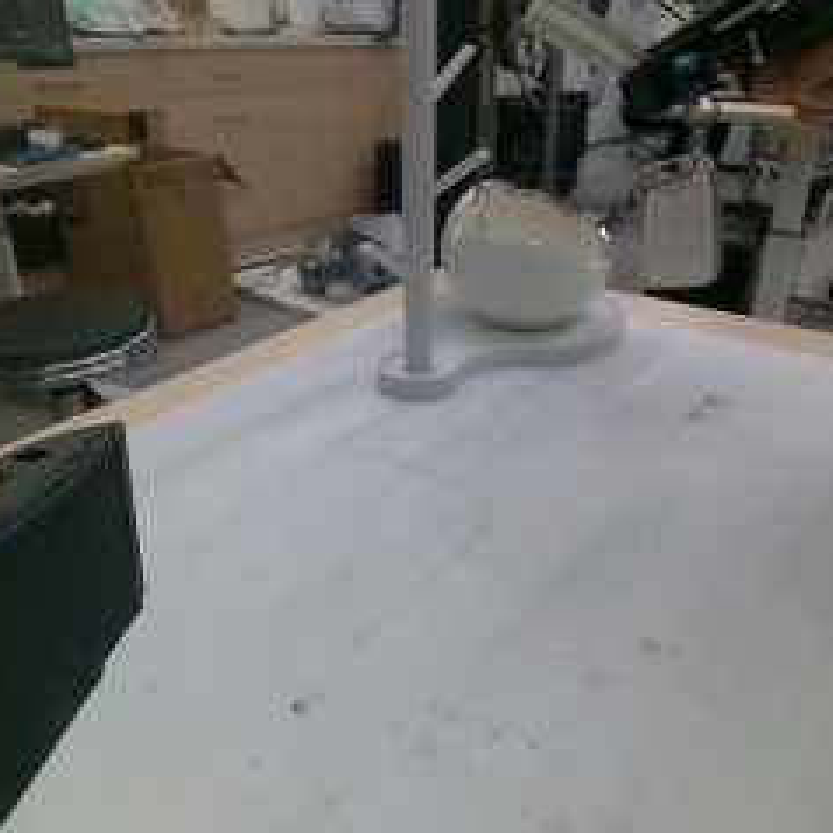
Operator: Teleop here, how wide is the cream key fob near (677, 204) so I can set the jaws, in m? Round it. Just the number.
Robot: 0.04
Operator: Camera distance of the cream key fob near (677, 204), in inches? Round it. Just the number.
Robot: 15
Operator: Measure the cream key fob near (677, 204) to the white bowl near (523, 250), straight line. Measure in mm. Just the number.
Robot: 177
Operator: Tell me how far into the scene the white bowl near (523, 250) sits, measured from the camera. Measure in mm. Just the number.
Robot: 552
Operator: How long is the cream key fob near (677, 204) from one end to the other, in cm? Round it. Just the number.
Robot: 7
